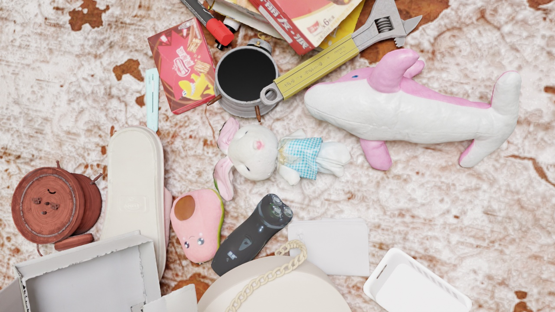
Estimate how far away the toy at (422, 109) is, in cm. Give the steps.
Endpoints: (304, 104), (518, 104)
Actual span: about 28.8 cm
Span in the image = 518 - 304 = 214 px
Focal length: about 400 px
Depth = focal length * actual span / span in the image = 400 * 28.8 / 214 = 53.8 cm
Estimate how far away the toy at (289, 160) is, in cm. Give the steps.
Endpoints: (217, 139), (348, 162)
Actual span: about 18.5 cm
Span in the image = sqrt((348 - 217)^2 + (162 - 139)^2) = 133 px
Depth = focal length * actual span / span in the image = 400 * 18.5 / 133 = 55.6 cm
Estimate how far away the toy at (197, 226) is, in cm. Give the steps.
Endpoints: (199, 189), (198, 264)
Actual span: about 11.3 cm
Span in the image = sqrt((199 - 198)^2 + (264 - 189)^2) = 75 px
Depth = focal length * actual span / span in the image = 400 * 11.3 / 75 = 60.3 cm
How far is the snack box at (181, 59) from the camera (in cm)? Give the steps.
Endpoints: (172, 27), (199, 105)
Actual span: about 13.3 cm
Span in the image = sqrt((199 - 172)^2 + (105 - 27)^2) = 83 px
Depth = focal length * actual span / span in the image = 400 * 13.3 / 83 = 64.1 cm
